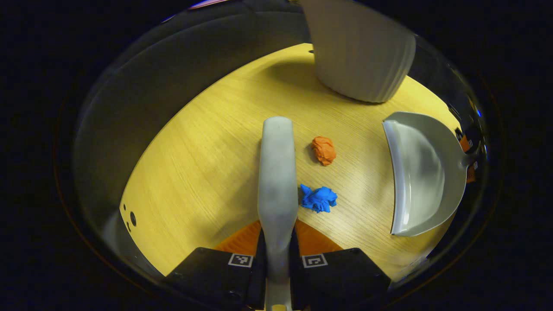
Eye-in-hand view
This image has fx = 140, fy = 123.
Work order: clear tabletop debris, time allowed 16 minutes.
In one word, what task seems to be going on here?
Cleaning
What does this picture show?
It shows a wide-angle view of a gripper holding a pale grey object above a wooden table with crumpled scraps and a grey scoop on it.
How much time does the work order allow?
16 minutes
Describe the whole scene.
A gripper holds a long, pale grey object over a light wooden table. Two crumpled scraps, one orange and one blue, lie on the table. A grey half-moon-shaped scoop sits on the right, and a pale grey, rounded object stands near the top.
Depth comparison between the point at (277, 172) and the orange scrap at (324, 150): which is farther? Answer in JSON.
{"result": "orange scrap"}
